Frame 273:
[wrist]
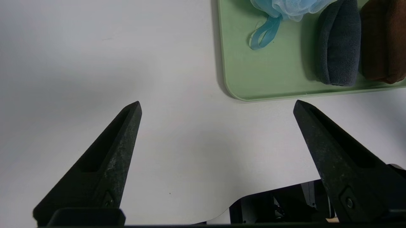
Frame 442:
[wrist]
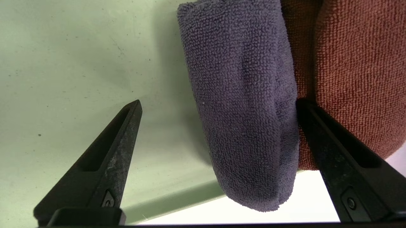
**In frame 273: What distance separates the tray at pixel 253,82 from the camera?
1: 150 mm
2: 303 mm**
2: 303 mm

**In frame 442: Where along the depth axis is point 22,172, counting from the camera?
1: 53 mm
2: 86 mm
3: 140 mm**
3: 140 mm

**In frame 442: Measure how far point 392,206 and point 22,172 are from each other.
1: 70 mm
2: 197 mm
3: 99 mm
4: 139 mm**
2: 197 mm

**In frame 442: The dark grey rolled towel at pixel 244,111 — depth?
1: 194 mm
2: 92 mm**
2: 92 mm

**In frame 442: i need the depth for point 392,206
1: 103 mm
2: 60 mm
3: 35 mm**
2: 60 mm

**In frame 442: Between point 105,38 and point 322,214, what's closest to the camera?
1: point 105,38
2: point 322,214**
1: point 105,38

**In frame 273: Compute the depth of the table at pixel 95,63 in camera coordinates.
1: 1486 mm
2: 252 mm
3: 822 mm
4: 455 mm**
2: 252 mm

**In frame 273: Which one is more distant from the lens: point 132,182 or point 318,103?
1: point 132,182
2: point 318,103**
2: point 318,103

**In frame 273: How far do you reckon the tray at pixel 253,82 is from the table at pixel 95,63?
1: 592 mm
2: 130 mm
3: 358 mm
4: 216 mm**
4: 216 mm

